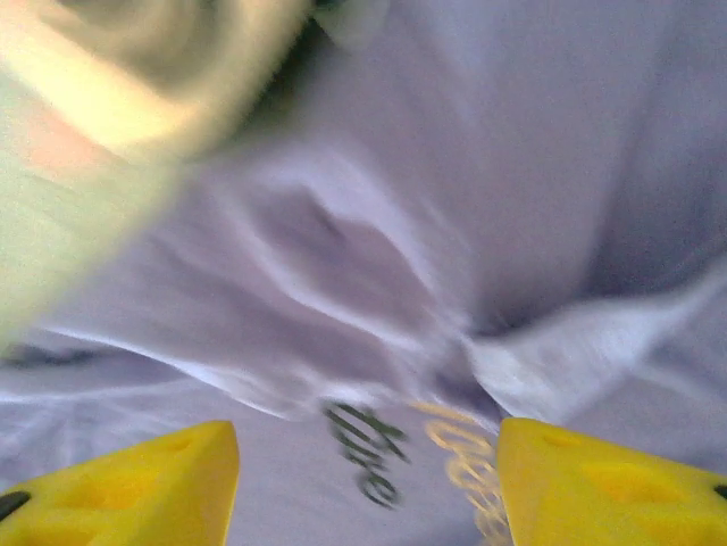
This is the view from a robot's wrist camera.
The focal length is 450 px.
1. Nearer to camera: the spot at pixel 264,217, or the spot at pixel 577,218?
spot at pixel 577,218
2. Is the separation between the spot at pixel 599,321 and the camera under 70 mm? Answer yes or no.
No.
3. the depth at the spot at pixel 446,493, in mm? Leave out the unit.
208
4. How far from the camera would you say the spot at pixel 358,437 is, in mm? Leave out the unit.
211
